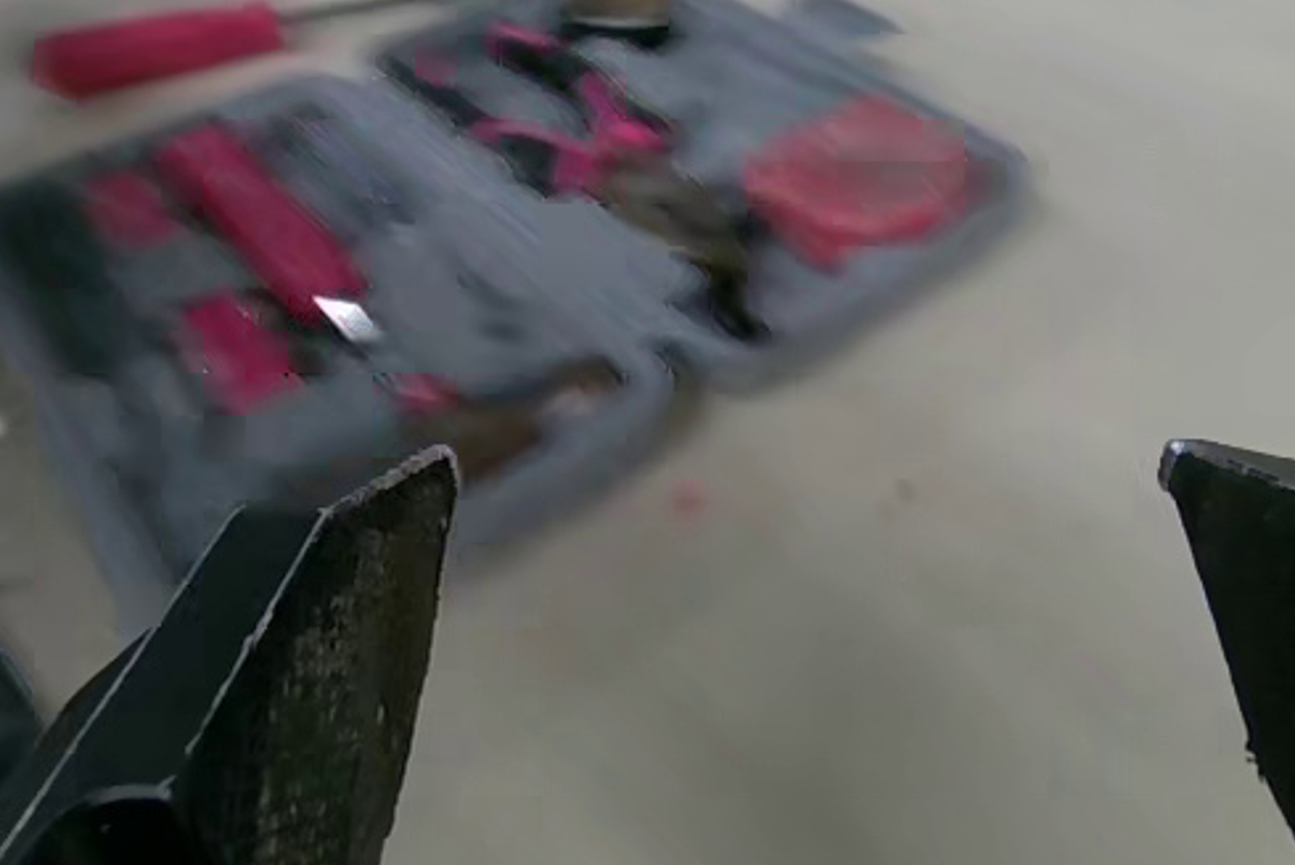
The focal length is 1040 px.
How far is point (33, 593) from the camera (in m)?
0.22
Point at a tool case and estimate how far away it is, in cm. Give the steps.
Position in the image: (495, 284)
Edge pixels: (47, 444), (927, 103)
Apparent size = √((927 − 47)² + (444 − 103)²) = 944 px
Physical size ≈ 25.2 cm
Depth = focal length × physical size / apparent size = 1040 × 25.2 / 944 = 27.8 cm
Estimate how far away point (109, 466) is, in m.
0.23
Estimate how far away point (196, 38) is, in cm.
37.0
